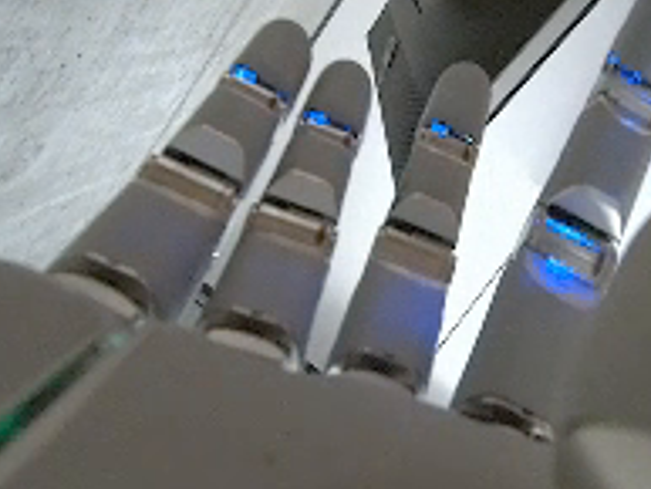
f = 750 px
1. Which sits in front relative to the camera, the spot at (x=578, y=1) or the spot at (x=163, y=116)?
When the spot at (x=578, y=1) and the spot at (x=163, y=116) are compared by distance to the camera, the closer is the spot at (x=578, y=1).
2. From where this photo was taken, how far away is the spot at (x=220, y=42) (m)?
The distance from the camera to the spot at (x=220, y=42) comes out to 1.65 meters.
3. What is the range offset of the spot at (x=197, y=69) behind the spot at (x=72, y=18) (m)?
The extra depth of the spot at (x=197, y=69) over the spot at (x=72, y=18) is 0.57 meters.
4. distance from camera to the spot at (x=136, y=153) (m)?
From the viewpoint of this photo, the spot at (x=136, y=153) is 1.69 meters away.
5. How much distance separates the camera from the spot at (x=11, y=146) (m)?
The camera depth at the spot at (x=11, y=146) is 1.19 meters.
